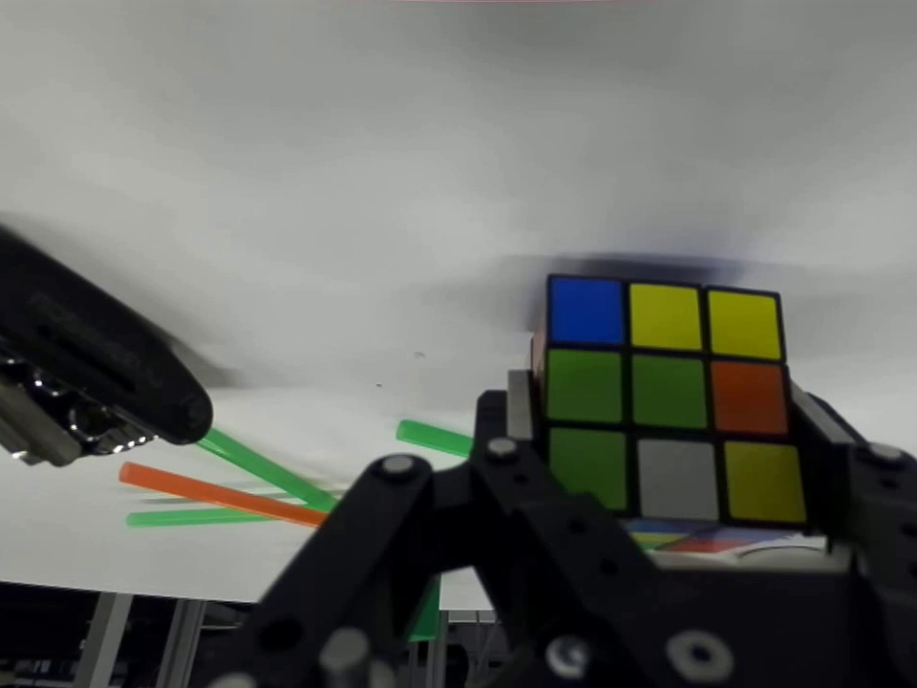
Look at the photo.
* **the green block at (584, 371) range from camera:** 5.8 inches
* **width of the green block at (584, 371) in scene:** 0.7 inches
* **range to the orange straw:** 9.6 inches
